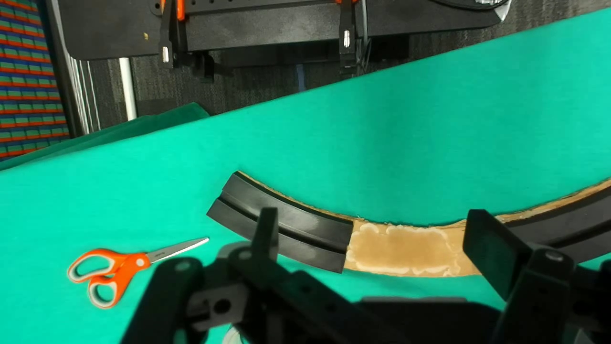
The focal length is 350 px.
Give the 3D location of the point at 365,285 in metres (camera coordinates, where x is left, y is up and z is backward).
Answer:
(-0.076, -0.144, -0.453)

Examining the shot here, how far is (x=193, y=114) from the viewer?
1.091 metres

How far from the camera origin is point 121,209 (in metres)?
0.461

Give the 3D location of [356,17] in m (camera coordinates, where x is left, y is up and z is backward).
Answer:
(-0.063, 0.200, -0.449)

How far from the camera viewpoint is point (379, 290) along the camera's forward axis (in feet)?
1.491

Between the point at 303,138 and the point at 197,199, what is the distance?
15.8cm

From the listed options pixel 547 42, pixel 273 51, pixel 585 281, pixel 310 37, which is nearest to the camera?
pixel 585 281

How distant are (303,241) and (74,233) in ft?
1.035

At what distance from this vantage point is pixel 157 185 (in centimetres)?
44.8

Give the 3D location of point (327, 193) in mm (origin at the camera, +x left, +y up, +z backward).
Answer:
(-25, -23, -429)

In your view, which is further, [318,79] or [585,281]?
[318,79]

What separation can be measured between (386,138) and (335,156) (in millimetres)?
62

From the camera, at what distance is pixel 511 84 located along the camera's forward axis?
38.2 centimetres

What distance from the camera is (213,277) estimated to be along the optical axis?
11.1cm

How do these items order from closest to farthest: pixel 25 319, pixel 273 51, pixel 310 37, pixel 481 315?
pixel 481 315 → pixel 310 37 → pixel 25 319 → pixel 273 51

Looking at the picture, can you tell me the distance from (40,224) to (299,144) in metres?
0.374

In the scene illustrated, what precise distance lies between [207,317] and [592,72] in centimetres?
44.7

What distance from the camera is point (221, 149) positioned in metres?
0.427

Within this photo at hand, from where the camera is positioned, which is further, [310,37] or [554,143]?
[310,37]

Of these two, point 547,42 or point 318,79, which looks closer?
point 547,42

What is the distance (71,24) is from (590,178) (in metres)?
0.710

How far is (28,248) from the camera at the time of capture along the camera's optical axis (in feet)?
1.599

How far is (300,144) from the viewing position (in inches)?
16.37
